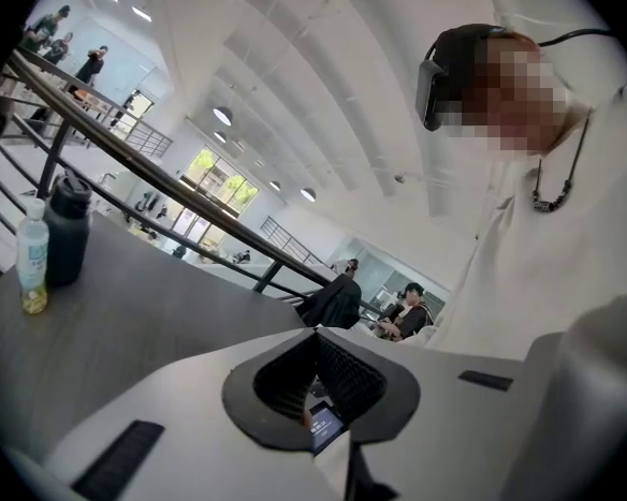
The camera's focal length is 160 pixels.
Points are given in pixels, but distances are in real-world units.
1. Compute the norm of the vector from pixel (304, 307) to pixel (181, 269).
I get 93.4 centimeters.
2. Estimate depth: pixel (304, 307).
Around 127.2 centimeters.
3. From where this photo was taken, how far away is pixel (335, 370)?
I'd say 7.9 centimeters.
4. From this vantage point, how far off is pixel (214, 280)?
It's 67.2 centimeters away.
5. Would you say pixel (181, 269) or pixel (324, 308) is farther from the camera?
Pixel (324, 308) is the farther one.
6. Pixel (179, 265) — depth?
Around 55.4 centimeters.
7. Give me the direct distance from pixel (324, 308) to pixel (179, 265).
Straight line: 105.0 centimeters.
